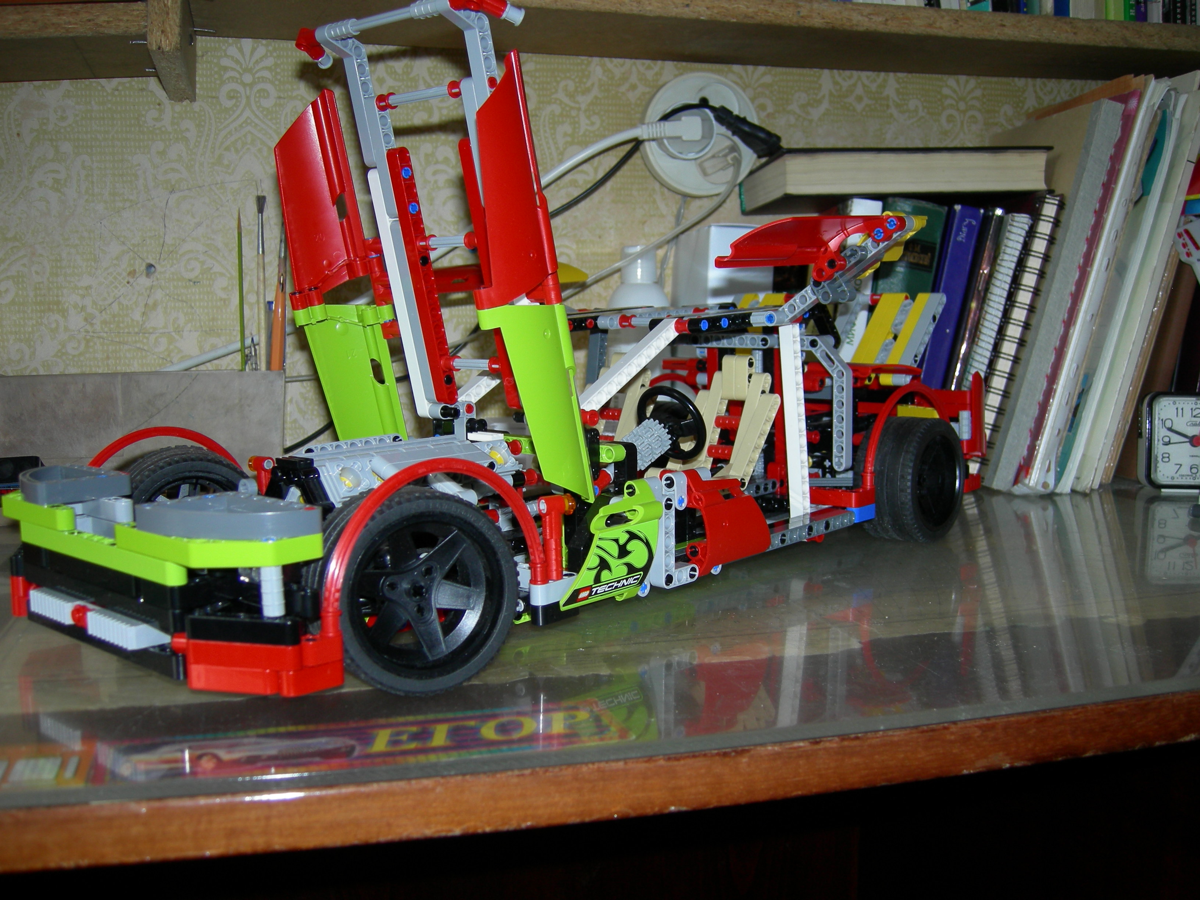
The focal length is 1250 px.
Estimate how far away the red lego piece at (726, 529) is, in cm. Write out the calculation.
Edge pixels: (698, 474), (699, 575)
Actual span ≈ 4.5 cm
Span in pixels = √((699 − 698)² + (575 − 474)²) = 101 px
Distance = focal length × actual span / span in pixels = 1250 × 4.5 / 101 = 55.7 cm
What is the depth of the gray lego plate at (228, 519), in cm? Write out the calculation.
Edge pixels: (134, 513), (321, 518)
Actual span ≈ 6.3 cm
Span in pixels = √((321 − 134)² + (518 − 513)²) = 187 px
Distance = focal length × actual span / span in pixels = 1250 × 6.3 / 187 = 42.1 cm
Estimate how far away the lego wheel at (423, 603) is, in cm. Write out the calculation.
Edge pixels: (303, 581), (517, 581)
Actual span ≈ 7.5 cm
Span in pixels = 517 − 303 = 214 px
Distance = focal length × actual span / span in pixels = 1250 × 7.5 / 214 = 43.8 cm
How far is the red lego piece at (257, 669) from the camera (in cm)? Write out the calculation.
Edge pixels: (171, 648), (343, 649)
Actual span ≈ 5.6 cm
Span in pixels = √((343 − 171)² + (649 − 648)²) = 172 px
Distance = focal length × actual span / span in pixels = 1250 × 5.6 / 172 = 40.7 cm
